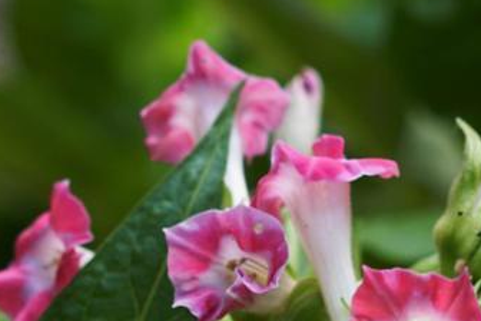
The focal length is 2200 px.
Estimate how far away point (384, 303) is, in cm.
34.9
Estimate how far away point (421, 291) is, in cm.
34.8
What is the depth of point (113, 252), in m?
0.380
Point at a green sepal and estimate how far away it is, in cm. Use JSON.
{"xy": [463, 205], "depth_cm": 38.8}
